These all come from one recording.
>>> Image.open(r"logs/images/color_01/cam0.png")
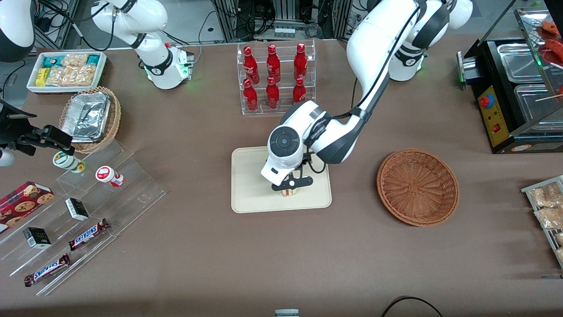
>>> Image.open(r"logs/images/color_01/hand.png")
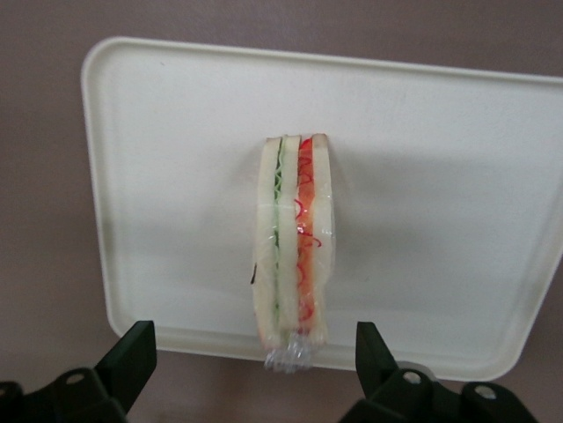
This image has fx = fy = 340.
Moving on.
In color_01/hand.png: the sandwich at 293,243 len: 16.0 cm
